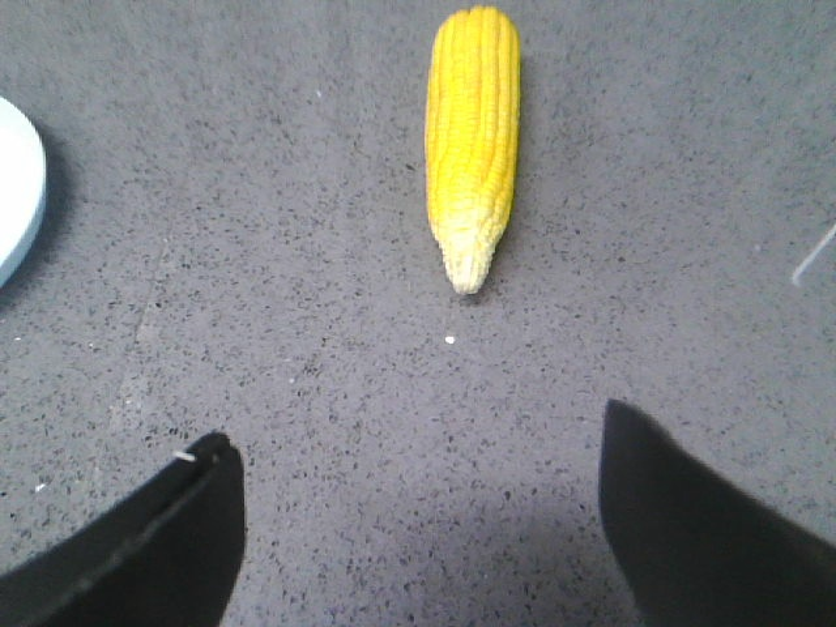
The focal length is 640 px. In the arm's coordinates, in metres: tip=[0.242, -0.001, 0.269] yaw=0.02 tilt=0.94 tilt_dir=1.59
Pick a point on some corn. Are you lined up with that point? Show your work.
Corn: at (472, 133)
Going straight down, the gripper lands at: (429, 609)
Offset right in the picture ~ 0.025 m
Offset up in the picture ~ 0.206 m
Picture right, in the arm's axes = (cos(yaw), sin(yaw)) = (cos(0.02), sin(0.02)) = (1.000, 0.020)
Picture up, in the arm's axes = (-sin(yaw), cos(yaw)) = (-0.020, 1.000)
Move = offset right * picture right + offset up * picture up = 0.025 * (1.000, 0.020) + 0.206 * (-0.020, 1.000) = (0.021, 0.206) m
Target = tip + move = (0.242, -0.001) + (0.021, 0.206) = (0.263, 0.205) m
Length of the move = sqrt(0.021**2 + 0.206**2) = 0.207 m
Lined up (within 0.02 m)? 0.207 >= 0.02, so no
